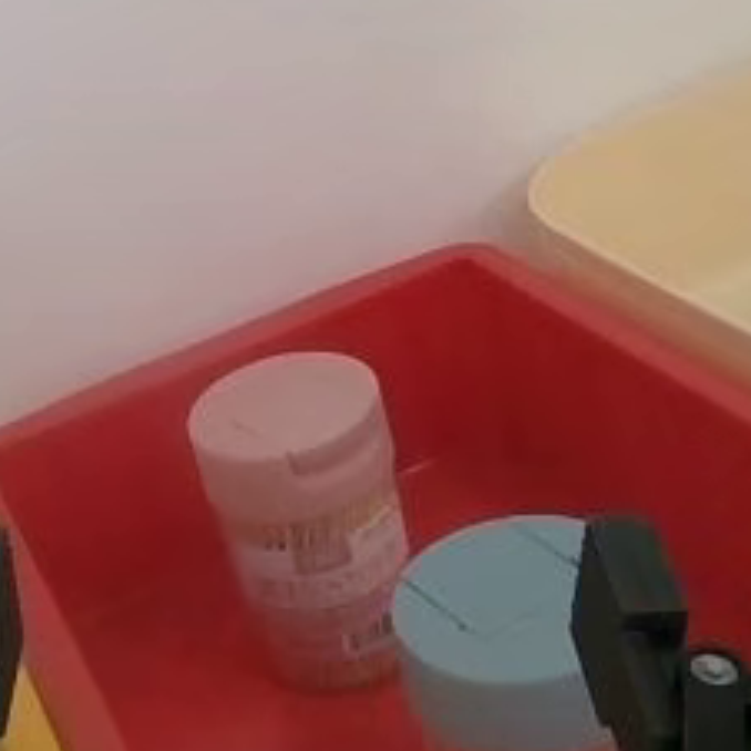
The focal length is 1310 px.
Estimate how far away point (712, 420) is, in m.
0.331
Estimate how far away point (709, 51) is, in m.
0.484
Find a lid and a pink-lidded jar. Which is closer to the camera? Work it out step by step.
Lid: pixel (496, 679), depth ≈ 24.3 cm
Pink-lidded jar: pixel (287, 433), depth ≈ 33.4 cm
Depths: 24.3 < 33.4
Answer: lid
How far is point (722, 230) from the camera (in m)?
0.492
